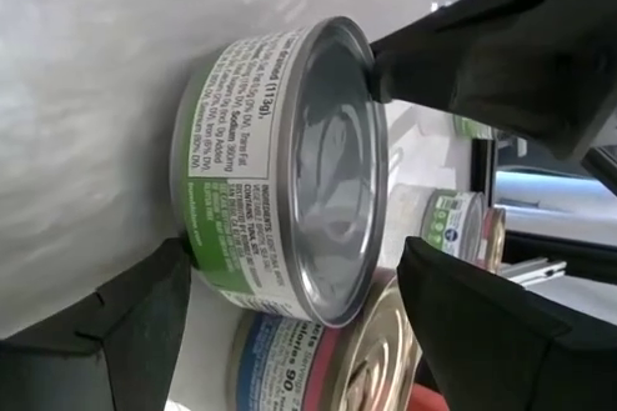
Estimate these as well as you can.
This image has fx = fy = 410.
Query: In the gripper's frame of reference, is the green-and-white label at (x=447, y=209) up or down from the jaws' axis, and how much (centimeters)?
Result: Down 7.1 cm.
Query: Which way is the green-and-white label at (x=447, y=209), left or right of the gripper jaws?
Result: Right.
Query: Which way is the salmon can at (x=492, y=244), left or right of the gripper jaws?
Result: Right.
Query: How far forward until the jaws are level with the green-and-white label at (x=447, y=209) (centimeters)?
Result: ~20.5 cm.
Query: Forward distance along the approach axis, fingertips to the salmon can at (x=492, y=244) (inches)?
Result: ~9.9 in.
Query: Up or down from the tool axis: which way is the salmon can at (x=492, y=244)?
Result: Down.
